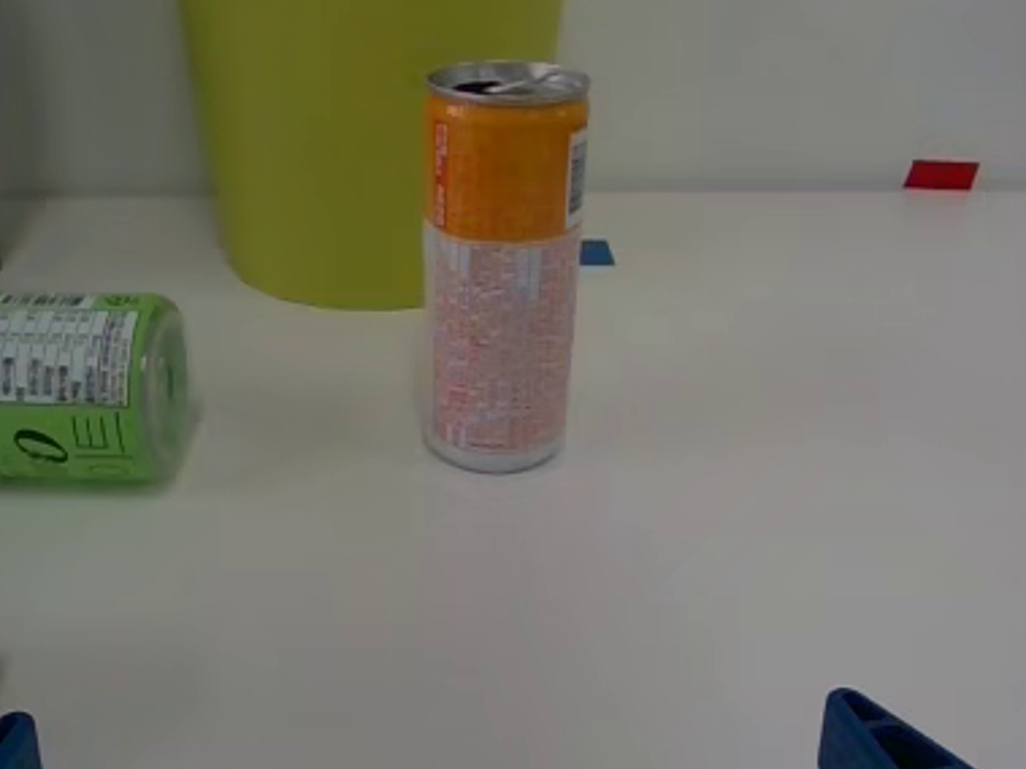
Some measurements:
Input: how long the orange-and-pink can in real life
Output: 13.9 centimeters
Input: I need the width of the orange-and-pink can.
Output: 5.0 centimeters
Input: what is distance of the orange-and-pink can to the camera
Output: 33.9 centimeters
